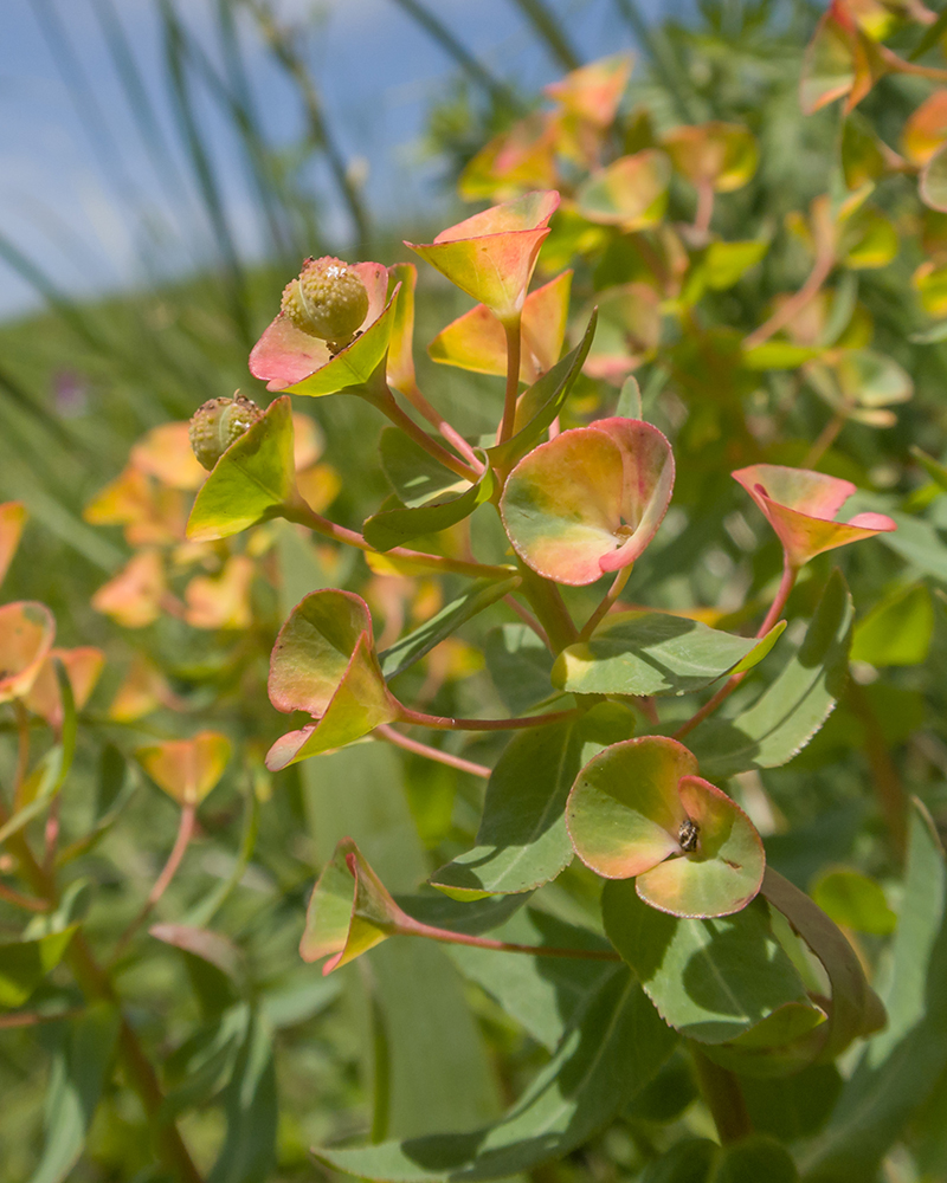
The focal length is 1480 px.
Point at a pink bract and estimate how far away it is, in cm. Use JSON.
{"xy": [807, 509], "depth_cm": 10.9}
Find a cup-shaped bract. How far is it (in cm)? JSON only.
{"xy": [665, 828], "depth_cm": 10.3}
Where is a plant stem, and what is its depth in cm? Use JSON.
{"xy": [395, 553], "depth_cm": 10.8}
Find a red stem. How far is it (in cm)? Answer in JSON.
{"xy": [761, 632], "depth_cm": 11.1}
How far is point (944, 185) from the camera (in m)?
0.139
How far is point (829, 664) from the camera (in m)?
0.109
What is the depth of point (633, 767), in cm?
10.0
